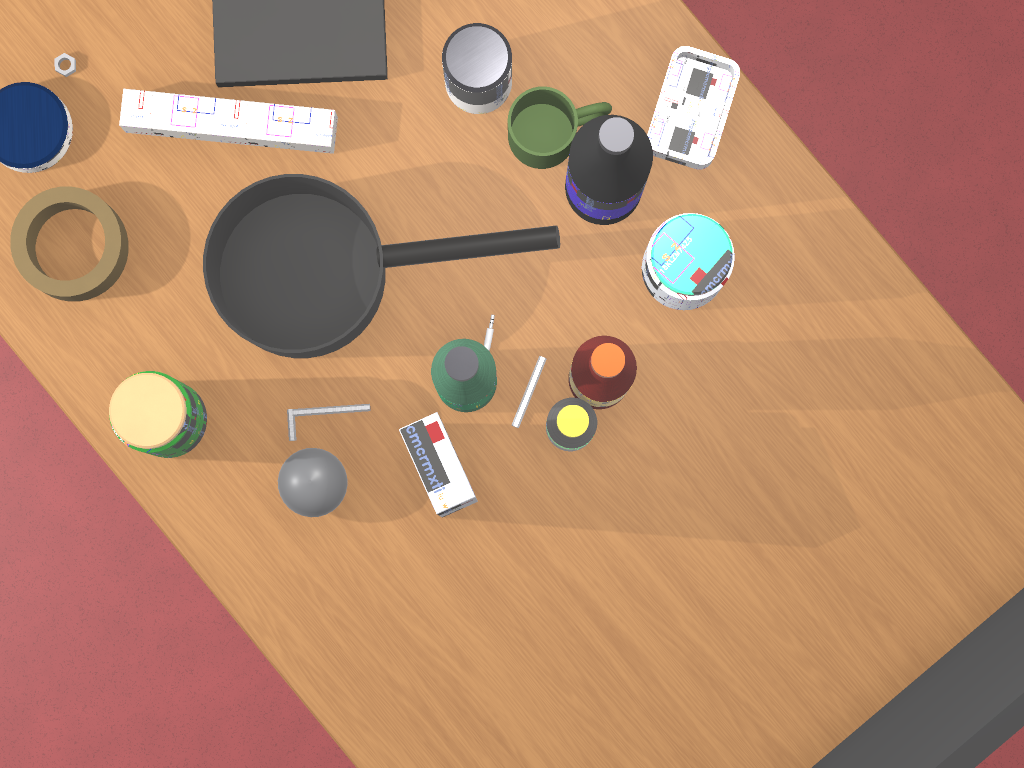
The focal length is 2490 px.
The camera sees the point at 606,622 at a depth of 2.41 m.
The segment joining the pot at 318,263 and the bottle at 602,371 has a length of 0.37 m.
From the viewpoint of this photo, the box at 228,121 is 2.41 m away.
